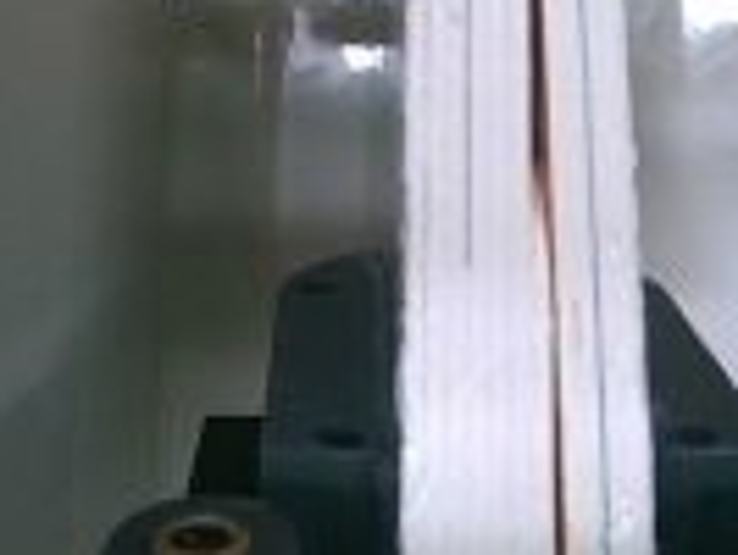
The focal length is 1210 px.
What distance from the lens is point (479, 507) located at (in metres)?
0.07

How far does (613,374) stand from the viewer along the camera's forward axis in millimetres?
78

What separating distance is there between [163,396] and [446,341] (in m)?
0.12

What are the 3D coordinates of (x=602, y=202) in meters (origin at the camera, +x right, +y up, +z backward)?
(0.016, 0.005, -0.081)

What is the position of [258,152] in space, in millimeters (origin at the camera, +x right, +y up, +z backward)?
(-18, 20, -197)

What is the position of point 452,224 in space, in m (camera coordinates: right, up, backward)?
(0.006, 0.003, -0.081)

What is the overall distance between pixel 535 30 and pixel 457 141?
0.033 feet

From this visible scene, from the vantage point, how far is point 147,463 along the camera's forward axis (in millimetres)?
182

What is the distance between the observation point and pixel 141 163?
0.611 feet

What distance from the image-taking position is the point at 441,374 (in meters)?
0.08

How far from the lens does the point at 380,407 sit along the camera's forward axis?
88mm

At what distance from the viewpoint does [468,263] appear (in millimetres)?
80

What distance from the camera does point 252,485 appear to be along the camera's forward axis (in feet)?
0.30

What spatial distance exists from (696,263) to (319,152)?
6.5cm

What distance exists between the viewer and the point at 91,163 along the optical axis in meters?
0.17

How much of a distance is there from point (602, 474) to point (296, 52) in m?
0.14

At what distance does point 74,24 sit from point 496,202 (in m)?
0.10
